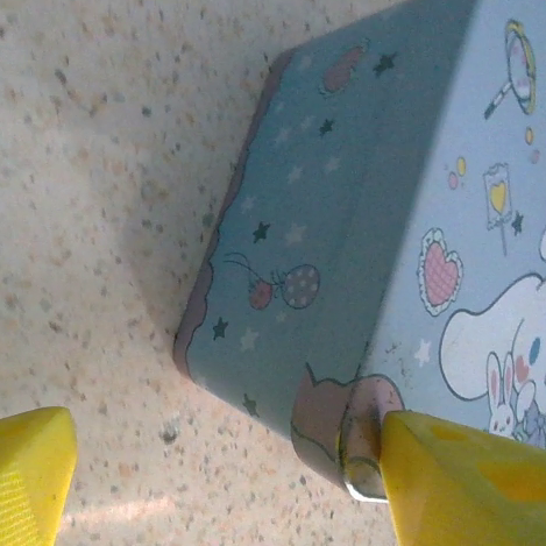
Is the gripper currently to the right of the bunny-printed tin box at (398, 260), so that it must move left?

no

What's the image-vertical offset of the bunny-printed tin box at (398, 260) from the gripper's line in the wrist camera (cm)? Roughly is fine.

3 centimetres up

